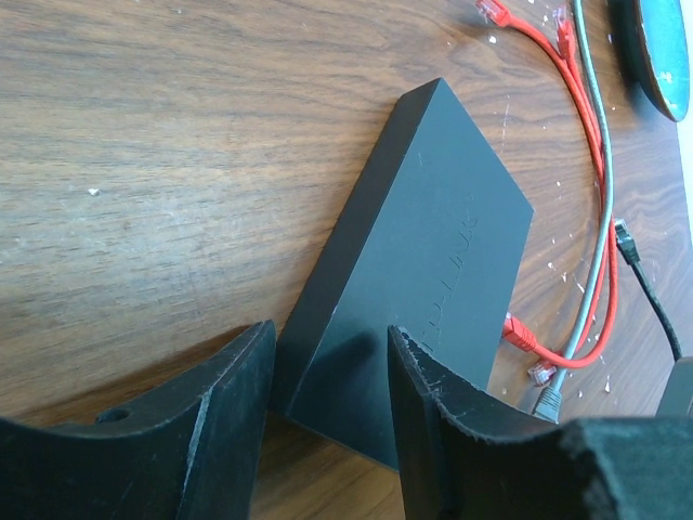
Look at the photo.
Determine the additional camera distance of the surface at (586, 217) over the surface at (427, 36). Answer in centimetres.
By about 13.0 centimeters.
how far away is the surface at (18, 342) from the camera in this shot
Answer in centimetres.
That's 10.6 centimeters.
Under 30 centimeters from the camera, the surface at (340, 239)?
Yes
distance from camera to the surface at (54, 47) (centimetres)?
It's roughly 11.6 centimeters from the lens.
